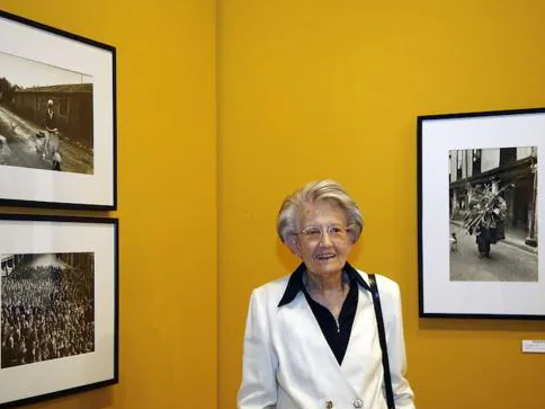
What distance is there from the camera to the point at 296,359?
2.61 meters

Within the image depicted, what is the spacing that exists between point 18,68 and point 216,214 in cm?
146

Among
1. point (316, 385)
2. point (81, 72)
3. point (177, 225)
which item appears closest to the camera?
point (316, 385)

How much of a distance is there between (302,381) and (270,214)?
136 centimetres

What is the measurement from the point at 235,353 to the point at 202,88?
1.33 metres

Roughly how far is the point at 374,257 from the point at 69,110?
1.57 meters

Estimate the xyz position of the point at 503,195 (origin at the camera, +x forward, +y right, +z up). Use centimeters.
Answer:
(341, 101, 4)

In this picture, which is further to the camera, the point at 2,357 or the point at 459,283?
the point at 459,283

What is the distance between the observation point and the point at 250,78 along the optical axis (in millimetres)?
3916

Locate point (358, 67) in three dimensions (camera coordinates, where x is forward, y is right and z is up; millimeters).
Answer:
(3714, 412, 657)

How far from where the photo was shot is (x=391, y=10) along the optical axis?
3665 mm

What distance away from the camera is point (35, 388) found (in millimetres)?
2775

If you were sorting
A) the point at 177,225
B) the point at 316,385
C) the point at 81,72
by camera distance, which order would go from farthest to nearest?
the point at 177,225 → the point at 81,72 → the point at 316,385

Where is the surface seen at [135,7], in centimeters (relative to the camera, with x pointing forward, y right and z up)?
(340, -60, 87)

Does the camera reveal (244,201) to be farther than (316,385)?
Yes

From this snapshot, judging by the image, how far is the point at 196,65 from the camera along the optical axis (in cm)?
382

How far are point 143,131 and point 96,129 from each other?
1.11ft

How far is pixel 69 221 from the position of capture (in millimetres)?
2939

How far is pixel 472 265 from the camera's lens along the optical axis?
3449 millimetres

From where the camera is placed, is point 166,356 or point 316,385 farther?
point 166,356

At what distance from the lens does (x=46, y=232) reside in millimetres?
2845

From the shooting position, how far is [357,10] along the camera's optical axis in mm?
3732

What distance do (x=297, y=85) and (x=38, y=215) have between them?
154cm
